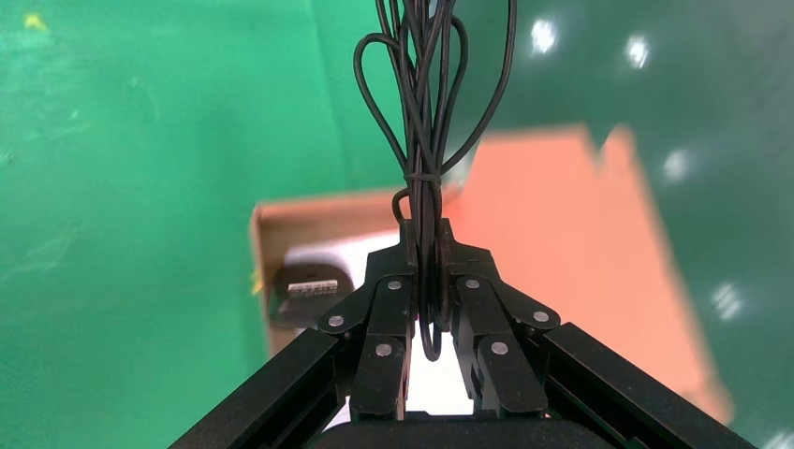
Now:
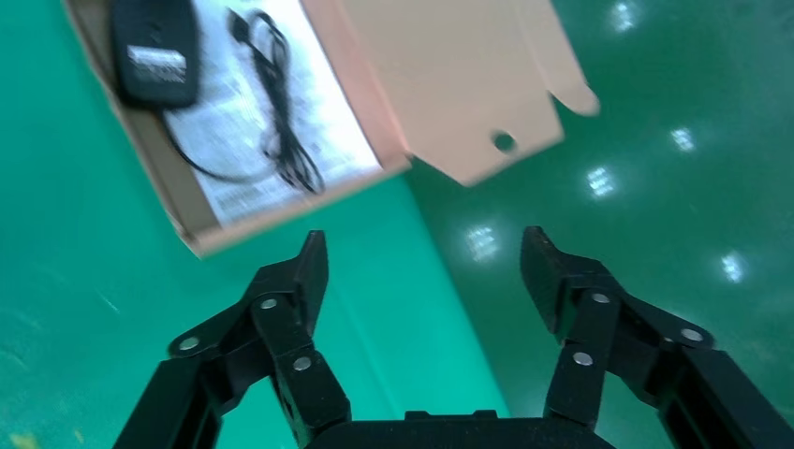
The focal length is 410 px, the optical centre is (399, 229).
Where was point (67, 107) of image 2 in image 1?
[244, 347]
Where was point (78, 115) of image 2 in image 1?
[252, 355]
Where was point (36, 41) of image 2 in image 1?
[229, 277]
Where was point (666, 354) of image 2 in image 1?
on the gripper
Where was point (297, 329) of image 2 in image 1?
on the gripper
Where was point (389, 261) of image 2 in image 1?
out of view
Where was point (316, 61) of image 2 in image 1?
hidden
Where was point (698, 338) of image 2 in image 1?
on the gripper
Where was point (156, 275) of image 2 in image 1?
out of view
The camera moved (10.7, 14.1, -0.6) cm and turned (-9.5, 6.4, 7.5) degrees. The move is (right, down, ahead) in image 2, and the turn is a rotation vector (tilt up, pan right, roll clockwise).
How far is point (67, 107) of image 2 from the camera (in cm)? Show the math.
In image 1: (244, 347)
Lens distortion: small
Corrected for the turn = (244, 347) rotated by (9.5, -6.4, -7.5) degrees = (209, 302)
Parallax in y = 302 - 107 = 195 px
Pixels from centre = 302 - 229 = 73 px
Depth = (focal length * move down - pixels from centre * move ahead) / parallax = (410 * 14.1 - 73 * (-0.6)) / 195 = (5781 - (-43.8)) / 195 = 5824.8 / 195 = 29.9 cm
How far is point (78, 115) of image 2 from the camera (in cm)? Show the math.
In image 1: (252, 355)
Lens distortion: small
Corrected for the turn = (252, 355) rotated by (9.5, -6.4, -7.5) degrees = (219, 309)
Parallax in y = 309 - 115 = 194 px
Pixels from centre = 309 - 229 = 80 px
Depth = (focal length * move down - pixels from centre * move ahead) / parallax = (410 * 14.1 - 80 * (-0.6)) / 194 = (5781 - (-48)) / 194 = 5829 / 194 = 30.0 cm
